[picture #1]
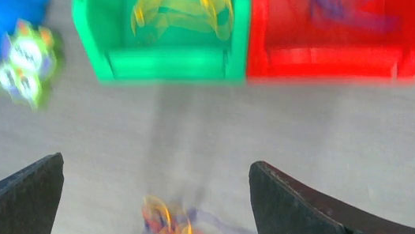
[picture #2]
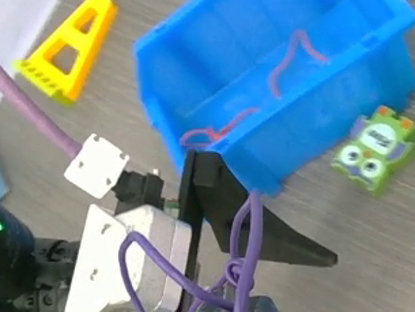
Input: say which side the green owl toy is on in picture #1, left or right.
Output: left
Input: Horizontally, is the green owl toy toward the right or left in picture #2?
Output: right
